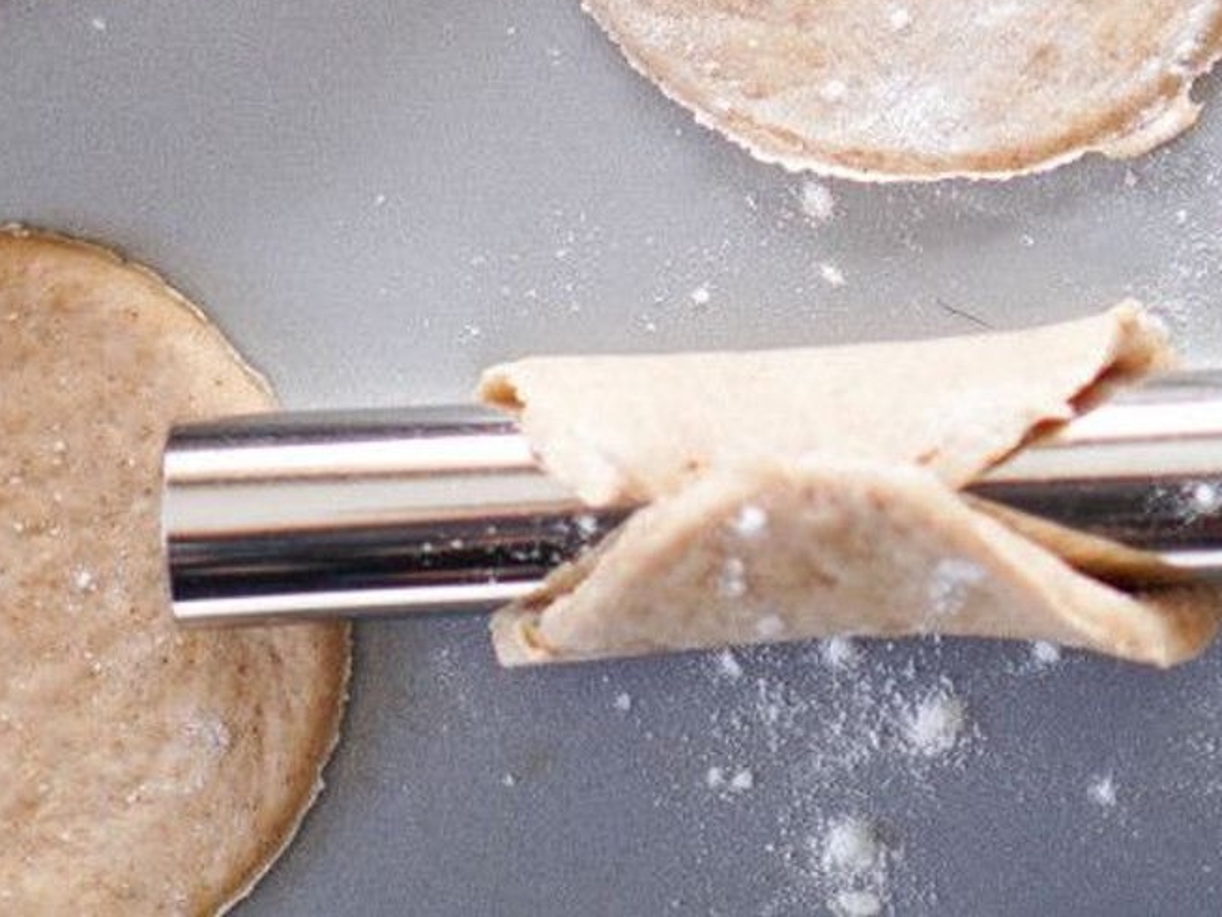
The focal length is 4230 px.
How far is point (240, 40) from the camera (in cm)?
44.3
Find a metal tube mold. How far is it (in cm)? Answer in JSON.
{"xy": [1069, 476], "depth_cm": 41.1}
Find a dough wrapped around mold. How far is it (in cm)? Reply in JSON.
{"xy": [831, 498], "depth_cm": 40.5}
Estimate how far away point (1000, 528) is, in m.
0.408
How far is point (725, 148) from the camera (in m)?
0.440
